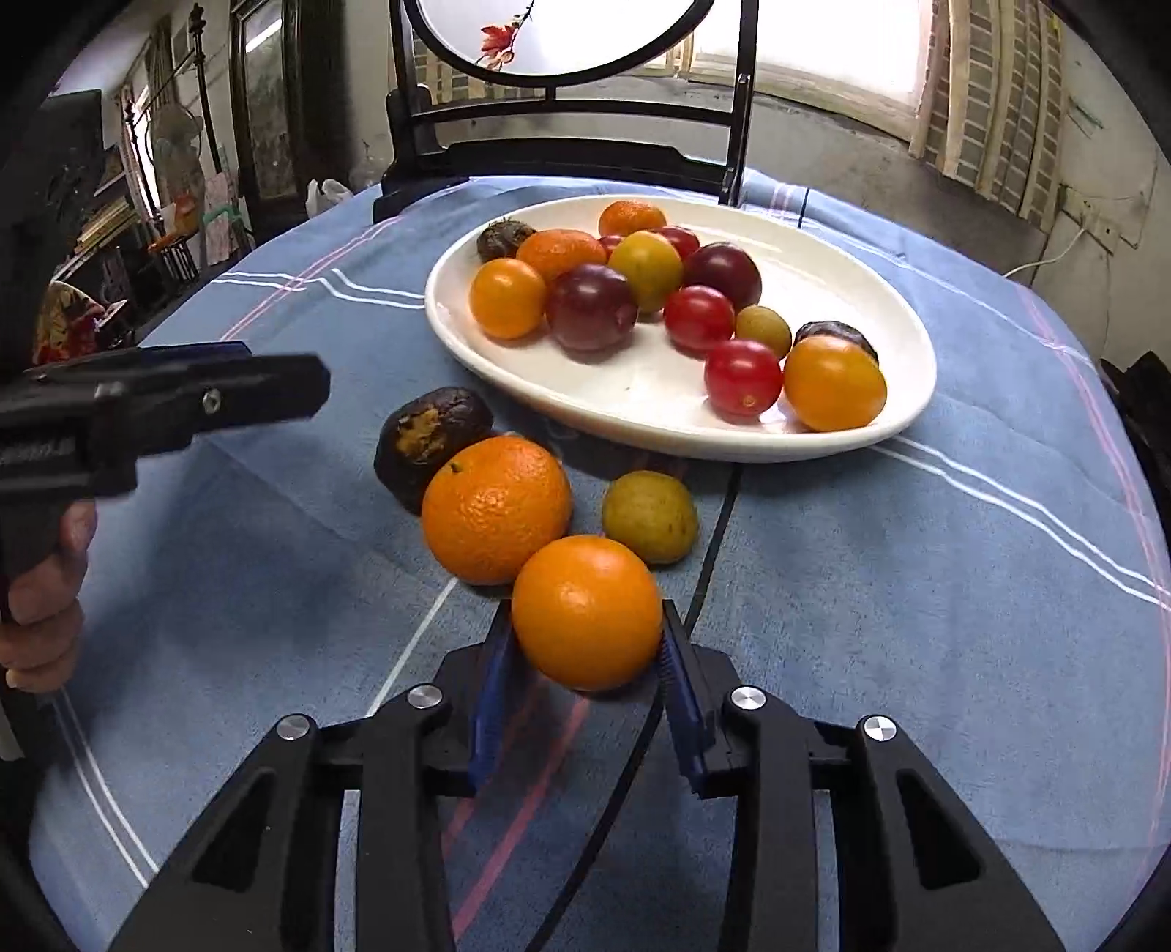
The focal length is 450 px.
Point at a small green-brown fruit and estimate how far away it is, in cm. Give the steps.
Location: (651, 517)
Edges: (609, 484), (695, 545)
Size in the image = sqrt((695 - 609)**2 + (545 - 484)**2) = 105 px
True size ~ 3.1 cm
Depth = focal length * true size / size in the image = 450 * 3.1 / 105 = 13.3 cm
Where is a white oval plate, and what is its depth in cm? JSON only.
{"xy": [659, 429], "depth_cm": 12.3}
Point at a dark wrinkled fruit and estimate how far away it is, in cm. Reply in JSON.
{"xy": [432, 440], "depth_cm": 12.6}
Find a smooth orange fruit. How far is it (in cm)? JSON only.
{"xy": [587, 612], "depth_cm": 9.7}
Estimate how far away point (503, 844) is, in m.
0.088
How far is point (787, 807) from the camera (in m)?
0.050
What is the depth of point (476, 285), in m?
0.177
